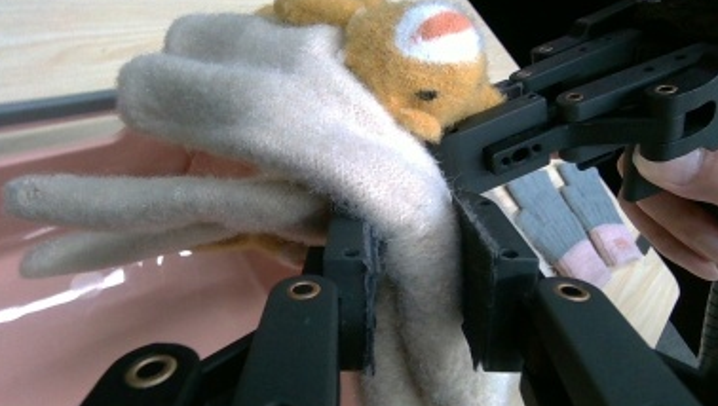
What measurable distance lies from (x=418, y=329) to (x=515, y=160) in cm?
6.6

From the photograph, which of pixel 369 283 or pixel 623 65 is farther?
pixel 623 65

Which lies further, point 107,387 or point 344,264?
point 344,264

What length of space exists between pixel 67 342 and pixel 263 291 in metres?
0.109

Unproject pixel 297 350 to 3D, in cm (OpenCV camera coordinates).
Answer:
(-0.8, 2.0, 5.7)

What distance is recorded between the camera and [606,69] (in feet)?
0.479

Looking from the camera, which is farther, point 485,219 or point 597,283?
point 597,283

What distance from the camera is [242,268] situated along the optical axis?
285 mm

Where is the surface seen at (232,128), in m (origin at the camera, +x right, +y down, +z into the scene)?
(-0.026, -0.016, 0.087)

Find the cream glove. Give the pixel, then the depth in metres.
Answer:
[297,143], 0.086 metres

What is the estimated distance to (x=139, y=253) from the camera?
0.119m

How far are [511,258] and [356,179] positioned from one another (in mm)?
35

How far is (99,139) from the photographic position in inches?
8.96

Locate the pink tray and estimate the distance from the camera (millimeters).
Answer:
[116, 321], 238 millimeters

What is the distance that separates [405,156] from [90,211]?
2.91 inches

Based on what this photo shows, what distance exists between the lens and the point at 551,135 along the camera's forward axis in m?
0.123

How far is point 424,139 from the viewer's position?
0.397ft

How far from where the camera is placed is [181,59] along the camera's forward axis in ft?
0.307

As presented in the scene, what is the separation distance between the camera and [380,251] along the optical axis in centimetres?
9.2
